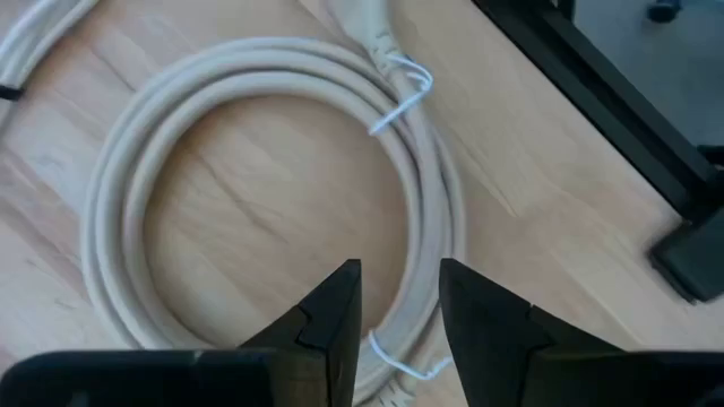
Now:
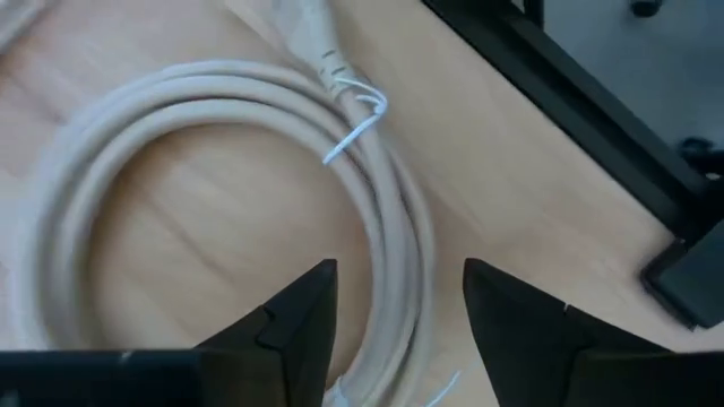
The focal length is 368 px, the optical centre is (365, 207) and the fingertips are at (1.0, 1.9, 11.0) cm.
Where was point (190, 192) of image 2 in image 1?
[244, 157]
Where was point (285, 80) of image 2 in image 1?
[338, 57]
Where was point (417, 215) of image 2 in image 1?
[454, 192]
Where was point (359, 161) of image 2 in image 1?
[403, 133]
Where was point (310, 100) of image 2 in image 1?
[360, 75]
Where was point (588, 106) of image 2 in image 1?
[613, 100]
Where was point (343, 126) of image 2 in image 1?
[389, 100]
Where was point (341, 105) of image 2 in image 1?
[390, 82]
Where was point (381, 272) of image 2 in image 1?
[416, 242]
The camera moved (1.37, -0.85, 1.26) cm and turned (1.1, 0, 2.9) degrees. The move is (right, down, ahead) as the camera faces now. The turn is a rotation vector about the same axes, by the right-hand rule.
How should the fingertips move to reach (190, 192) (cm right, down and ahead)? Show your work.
In image 1: (244, 157)
Lens distortion: small
Without the rotation = (244, 157) rotated by (-1.1, 0, -2.9) degrees = (242, 170)
Parallax in x = 242 - 190 = 52 px
Pixels from centre = 242 - 365 = -123 px
Depth = (focal length * move right - pixels from centre * move ahead) / parallax = (368 * 1.37 - (-123) * 1.26) / 52 = (504.16 - (-154.98)) / 52 = 659.14 / 52 = 12.7 cm
Right of the camera = (x - centre x) * depth / focal length = (190 - 365) * 12.7 / 368 = -6.0 cm
Down from the camera = (y - centre y) * depth / focal length = (192 - 207) * 12.7 / 368 = -0.5 cm
From the fingertips = (right, down, depth) - fingertips = (-6.0, -0.5, 12.7) - (1.0, 1.9, 11.0) = (-7.0, -2.4, 1.7) cm
Between the fingers? no
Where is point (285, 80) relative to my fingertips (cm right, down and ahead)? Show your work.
In image 1: (338, 57)
Lens distortion: small
Without the rotation = (338, 57) rotated by (-1.1, 0, -2.9) degrees = (331, 67)
Parallax in x = 331 - 285 = 46 px
Pixels from centre = 331 - 365 = -34 px
Depth = (focal length * move right - pixels from centre * move ahead) / parallax = (368 * 1.37 - (-34) * 1.26) / 46 = (504.16 - (-42.84)) / 46 = 547 / 46 = 11.9 cm
Right of the camera = (x - centre x) * depth / focal length = (285 - 365) * 11.9 / 368 = -2.6 cm
Down from the camera = (y - centre y) * depth / focal length = (80 - 207) * 11.9 / 368 = -4.1 cm
From the fingertips = (right, down, depth) - fingertips = (-2.6, -4.1, 11.9) - (1.0, 1.9, 11.0) = (-3.6, -6.0, 0.9) cm
Between the fingers? no
